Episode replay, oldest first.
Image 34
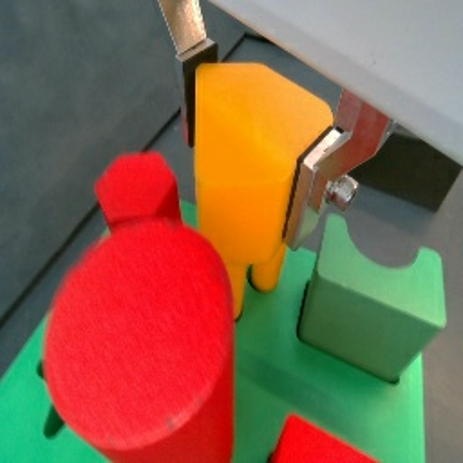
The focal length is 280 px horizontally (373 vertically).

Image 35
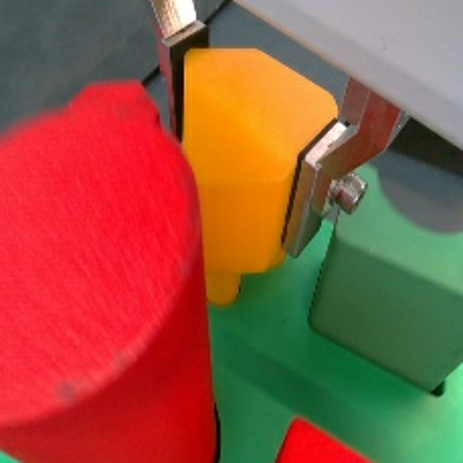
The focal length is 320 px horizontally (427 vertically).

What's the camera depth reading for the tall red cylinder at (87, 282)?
43 mm
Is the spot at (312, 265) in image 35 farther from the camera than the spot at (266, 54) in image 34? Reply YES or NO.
NO
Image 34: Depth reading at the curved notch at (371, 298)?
134 mm
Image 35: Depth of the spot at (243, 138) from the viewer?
110 mm
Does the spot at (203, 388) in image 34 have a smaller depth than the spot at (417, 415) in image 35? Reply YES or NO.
YES
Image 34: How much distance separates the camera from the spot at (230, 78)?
135 mm
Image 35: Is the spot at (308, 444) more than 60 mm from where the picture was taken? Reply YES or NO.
YES
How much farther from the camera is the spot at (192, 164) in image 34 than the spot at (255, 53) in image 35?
201 mm
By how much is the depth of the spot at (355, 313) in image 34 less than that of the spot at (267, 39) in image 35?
261 mm
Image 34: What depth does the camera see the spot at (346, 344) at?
161 mm
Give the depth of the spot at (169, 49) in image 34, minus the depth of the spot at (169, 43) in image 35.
261 mm
